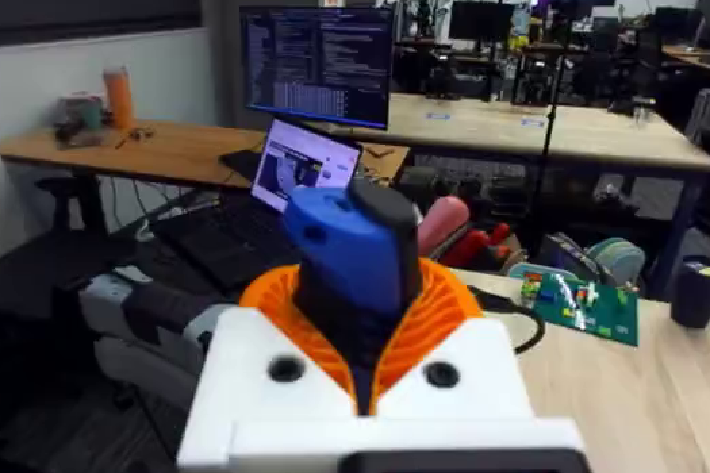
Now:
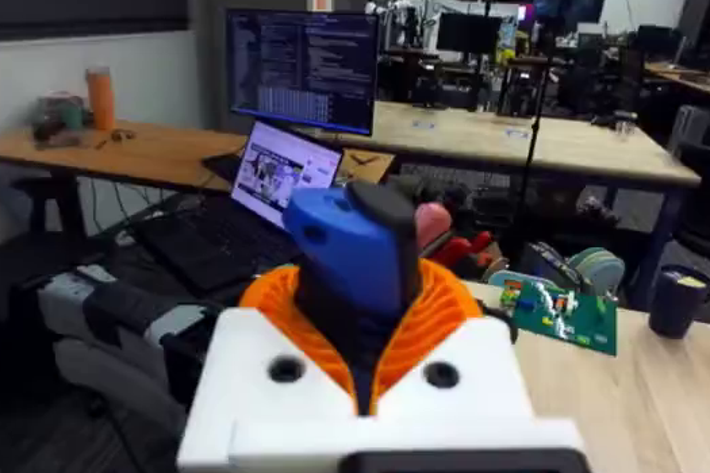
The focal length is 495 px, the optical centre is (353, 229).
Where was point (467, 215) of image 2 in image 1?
[483, 206]
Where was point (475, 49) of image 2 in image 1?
[488, 37]
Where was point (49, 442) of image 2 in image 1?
[79, 434]
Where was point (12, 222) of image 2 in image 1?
[37, 221]
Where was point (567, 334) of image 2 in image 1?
[588, 325]
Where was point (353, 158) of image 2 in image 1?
[369, 152]
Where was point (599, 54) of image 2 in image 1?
[616, 38]
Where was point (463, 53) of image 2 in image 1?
[475, 41]
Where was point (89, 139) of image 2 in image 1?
[109, 139]
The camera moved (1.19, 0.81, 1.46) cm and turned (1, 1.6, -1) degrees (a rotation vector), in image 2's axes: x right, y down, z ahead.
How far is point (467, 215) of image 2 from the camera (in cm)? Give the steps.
In image 1: (483, 206)
Lens distortion: small
Corrected for the turn = (483, 206) rotated by (-1, -1.6, 1) degrees = (469, 217)
Parallax in x = 469 − 467 = 2 px, too small to triangulate
Estimated depth ≈ 265.7 cm
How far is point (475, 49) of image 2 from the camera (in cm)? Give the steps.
In image 1: (488, 37)
Lens distortion: small
Corrected for the turn = (488, 37) rotated by (-1, -1.6, 1) degrees = (476, 50)
Parallax in x = 476 − 475 = 1 px, too small to triangulate
Estimated depth ≈ 386.0 cm
